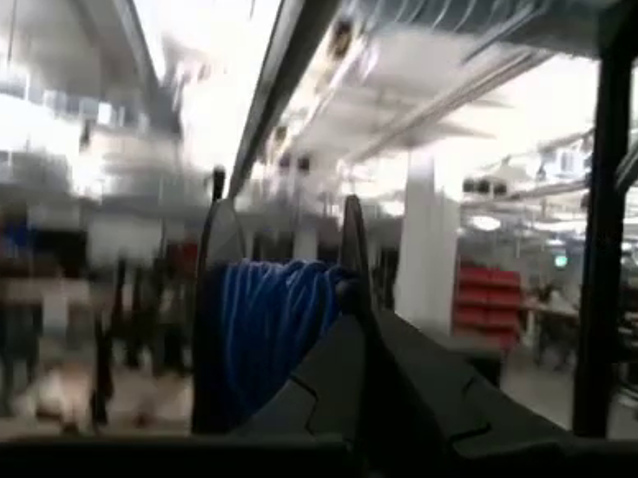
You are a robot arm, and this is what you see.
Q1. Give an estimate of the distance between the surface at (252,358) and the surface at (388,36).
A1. around 363 centimetres

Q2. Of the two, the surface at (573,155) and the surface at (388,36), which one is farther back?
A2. the surface at (573,155)

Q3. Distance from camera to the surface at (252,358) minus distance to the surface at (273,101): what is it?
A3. around -293 centimetres

